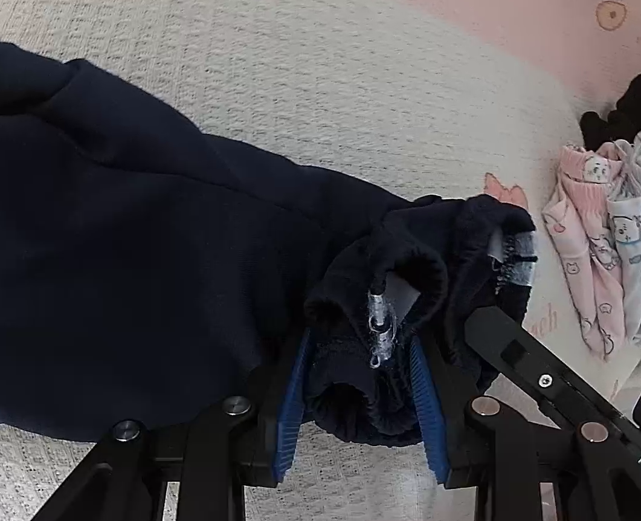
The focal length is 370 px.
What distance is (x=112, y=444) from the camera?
0.198 feet

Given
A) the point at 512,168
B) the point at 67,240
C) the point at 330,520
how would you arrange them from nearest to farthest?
the point at 67,240, the point at 330,520, the point at 512,168

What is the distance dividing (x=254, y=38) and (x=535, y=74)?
0.258 meters

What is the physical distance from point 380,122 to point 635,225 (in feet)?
0.647

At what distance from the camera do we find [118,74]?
0.375 feet

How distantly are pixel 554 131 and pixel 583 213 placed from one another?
9.6cm

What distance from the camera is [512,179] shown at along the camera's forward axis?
22.6cm

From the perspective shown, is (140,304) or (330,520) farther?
(330,520)

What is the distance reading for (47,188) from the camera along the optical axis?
0.297 feet

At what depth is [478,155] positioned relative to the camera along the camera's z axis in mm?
210

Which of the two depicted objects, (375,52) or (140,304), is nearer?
(140,304)

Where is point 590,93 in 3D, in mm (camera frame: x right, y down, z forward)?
(328, -202, 333)

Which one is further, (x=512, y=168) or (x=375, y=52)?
(x=512, y=168)

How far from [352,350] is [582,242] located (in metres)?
0.220

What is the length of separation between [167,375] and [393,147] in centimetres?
14.4

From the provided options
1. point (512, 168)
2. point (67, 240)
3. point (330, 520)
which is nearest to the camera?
point (67, 240)

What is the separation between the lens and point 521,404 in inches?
8.73

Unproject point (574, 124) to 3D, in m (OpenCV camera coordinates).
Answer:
(0.256, -0.135, 0.294)

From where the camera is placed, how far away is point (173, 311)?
11.1cm

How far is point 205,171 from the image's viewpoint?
0.114 meters

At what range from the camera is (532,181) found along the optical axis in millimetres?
239

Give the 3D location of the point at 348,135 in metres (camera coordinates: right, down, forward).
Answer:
(0.012, -0.057, 0.164)

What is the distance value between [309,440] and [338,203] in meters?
0.099
